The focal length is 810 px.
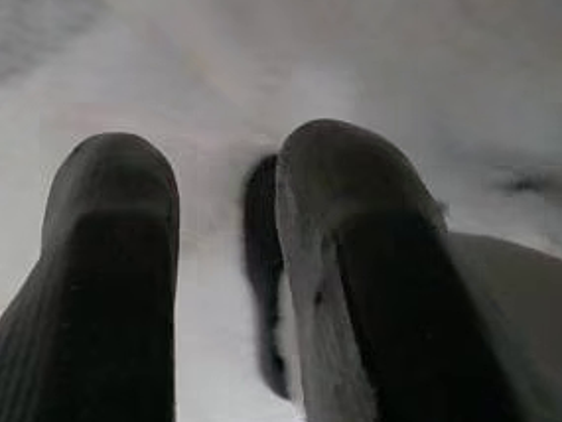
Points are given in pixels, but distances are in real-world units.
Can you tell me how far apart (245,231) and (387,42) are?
0.19 m

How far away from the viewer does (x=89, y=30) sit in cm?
61.8

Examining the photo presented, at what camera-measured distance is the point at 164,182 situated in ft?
0.33

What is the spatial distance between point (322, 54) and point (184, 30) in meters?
0.11

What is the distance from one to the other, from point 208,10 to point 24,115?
0.17 meters

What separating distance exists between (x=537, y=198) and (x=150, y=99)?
326mm

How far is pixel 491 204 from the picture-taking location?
68.5cm

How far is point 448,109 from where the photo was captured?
67.0 centimetres

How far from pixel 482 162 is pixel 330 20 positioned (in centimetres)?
17.0

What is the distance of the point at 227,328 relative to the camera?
0.67 meters

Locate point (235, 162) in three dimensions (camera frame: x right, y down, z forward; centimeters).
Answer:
(-3.7, -4.0, 65.1)

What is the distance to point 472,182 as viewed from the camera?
68.1cm

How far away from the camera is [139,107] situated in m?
0.63

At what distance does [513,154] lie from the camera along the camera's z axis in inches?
26.88

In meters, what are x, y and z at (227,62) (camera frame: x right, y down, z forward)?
(-0.043, -0.120, 0.638)

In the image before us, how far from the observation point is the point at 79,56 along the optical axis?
620mm

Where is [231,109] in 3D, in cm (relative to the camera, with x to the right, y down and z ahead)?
(-4.0, -8.2, 64.4)
